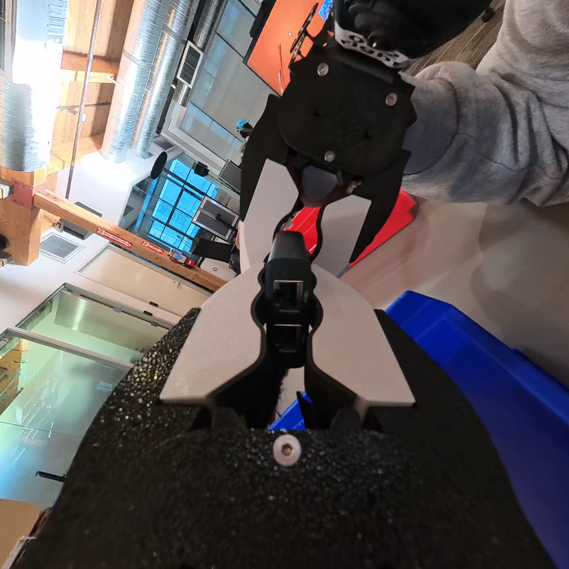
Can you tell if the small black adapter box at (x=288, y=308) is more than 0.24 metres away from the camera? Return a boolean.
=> false
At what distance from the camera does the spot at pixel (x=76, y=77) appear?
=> ~2.994 metres
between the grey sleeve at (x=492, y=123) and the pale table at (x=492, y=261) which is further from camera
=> the pale table
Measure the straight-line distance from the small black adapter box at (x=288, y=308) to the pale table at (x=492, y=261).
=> ~0.302 metres
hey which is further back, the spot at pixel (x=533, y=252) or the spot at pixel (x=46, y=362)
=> the spot at pixel (x=46, y=362)
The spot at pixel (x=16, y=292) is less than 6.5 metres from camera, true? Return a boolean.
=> true
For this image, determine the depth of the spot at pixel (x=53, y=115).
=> ~2.270 metres
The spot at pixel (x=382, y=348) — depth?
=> ~0.078 metres
